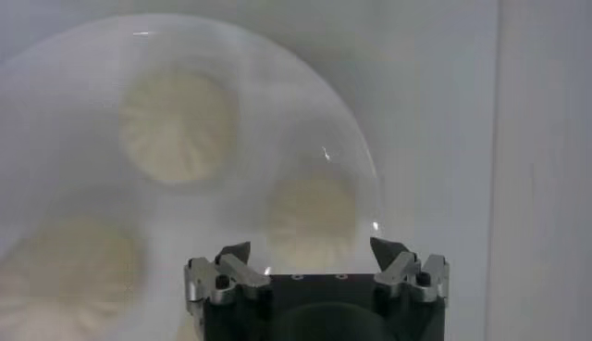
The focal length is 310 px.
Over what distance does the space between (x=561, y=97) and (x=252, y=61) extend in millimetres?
332

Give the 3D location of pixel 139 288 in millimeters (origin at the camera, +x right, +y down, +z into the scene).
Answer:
(-120, 84, 227)

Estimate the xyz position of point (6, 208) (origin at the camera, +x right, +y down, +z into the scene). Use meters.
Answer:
(-0.193, 0.021, 0.200)

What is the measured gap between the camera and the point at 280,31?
26.4cm

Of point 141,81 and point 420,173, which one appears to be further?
point 420,173

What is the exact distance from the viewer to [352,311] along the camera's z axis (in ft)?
0.45

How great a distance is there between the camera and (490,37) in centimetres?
35.2

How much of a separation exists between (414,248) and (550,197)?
0.17 meters

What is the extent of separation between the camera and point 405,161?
12.22 inches

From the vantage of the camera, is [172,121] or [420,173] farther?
[420,173]

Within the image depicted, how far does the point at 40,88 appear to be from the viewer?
0.20 m

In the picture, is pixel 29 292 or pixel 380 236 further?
pixel 380 236

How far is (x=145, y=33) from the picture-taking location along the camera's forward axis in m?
0.21

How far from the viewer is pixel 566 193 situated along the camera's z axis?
1.084ft

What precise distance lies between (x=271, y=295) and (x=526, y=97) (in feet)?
1.19

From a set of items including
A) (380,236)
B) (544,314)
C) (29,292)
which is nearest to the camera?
(29,292)

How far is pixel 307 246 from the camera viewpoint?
27.1cm

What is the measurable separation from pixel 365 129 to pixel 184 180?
0.17 metres

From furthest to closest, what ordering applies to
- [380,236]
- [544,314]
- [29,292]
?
[544,314] → [380,236] → [29,292]

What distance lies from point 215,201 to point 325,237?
0.335 feet

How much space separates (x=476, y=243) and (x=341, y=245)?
7.28 inches

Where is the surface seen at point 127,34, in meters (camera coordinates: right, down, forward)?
(-0.116, -0.096, 0.205)

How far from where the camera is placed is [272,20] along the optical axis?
26.2 cm
